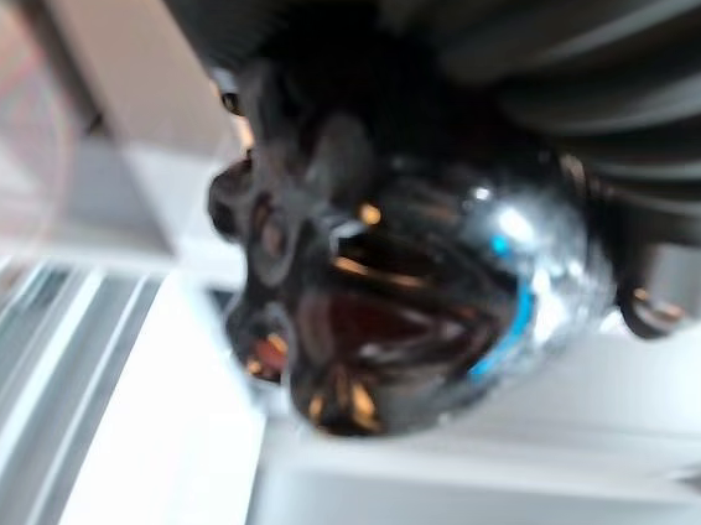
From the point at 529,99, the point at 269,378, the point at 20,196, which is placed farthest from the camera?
the point at 20,196

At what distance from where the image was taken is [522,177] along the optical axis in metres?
0.065

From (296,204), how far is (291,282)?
1.4 centimetres

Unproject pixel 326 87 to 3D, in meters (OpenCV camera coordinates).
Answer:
(-0.004, -0.028, 0.066)

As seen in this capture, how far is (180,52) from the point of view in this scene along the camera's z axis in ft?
0.465

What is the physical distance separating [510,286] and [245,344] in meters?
0.056

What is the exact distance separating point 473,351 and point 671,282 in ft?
0.142

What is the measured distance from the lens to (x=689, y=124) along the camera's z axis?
1.94 inches

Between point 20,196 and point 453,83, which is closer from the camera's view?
point 453,83

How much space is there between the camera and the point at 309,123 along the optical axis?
67mm

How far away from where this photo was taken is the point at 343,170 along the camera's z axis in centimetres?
6.4

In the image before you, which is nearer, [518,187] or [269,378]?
[518,187]

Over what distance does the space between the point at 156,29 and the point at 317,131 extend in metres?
0.108

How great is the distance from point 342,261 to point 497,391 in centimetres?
3.9

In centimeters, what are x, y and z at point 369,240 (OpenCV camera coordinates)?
(0.3, -0.4, 6.6)

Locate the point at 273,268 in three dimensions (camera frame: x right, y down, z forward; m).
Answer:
(-0.015, 0.001, 0.076)

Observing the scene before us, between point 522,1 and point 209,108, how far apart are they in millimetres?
131

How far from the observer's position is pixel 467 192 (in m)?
0.062

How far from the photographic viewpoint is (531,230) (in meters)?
0.066

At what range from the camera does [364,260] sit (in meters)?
0.067

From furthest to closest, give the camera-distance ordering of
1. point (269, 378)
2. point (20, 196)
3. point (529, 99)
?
point (20, 196)
point (269, 378)
point (529, 99)

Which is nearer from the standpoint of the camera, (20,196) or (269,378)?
(269,378)

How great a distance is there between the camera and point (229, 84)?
0.267 feet
